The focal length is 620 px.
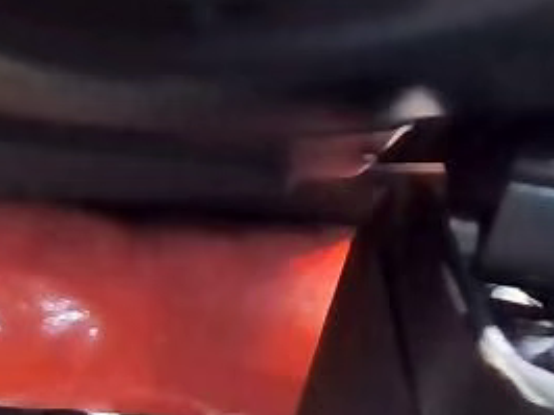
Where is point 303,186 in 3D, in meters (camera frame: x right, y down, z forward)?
(0.003, -0.002, 0.082)

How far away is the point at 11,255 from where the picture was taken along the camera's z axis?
0.303 feet

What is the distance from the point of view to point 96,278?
92mm

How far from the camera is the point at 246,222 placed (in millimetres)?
93

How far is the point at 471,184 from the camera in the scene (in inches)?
2.31

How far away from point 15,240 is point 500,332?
73 mm

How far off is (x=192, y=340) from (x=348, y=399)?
36mm

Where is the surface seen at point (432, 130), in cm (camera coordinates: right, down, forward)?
(1.3, -0.6, 5.9)

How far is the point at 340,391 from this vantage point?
63 millimetres

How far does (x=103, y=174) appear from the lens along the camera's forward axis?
69 millimetres

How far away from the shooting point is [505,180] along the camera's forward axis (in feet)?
0.180

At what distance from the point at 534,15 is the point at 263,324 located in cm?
5.4

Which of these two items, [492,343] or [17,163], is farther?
[17,163]

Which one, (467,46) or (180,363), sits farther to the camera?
(180,363)

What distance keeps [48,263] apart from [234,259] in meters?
0.028

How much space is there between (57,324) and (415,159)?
57mm

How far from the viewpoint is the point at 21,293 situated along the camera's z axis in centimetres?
9.1

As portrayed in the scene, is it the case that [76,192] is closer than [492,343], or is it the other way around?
[492,343]

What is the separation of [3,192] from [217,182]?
0.109ft

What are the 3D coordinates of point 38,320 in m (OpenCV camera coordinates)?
(-0.036, 0.017, 0.091)

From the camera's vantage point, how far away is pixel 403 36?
48mm
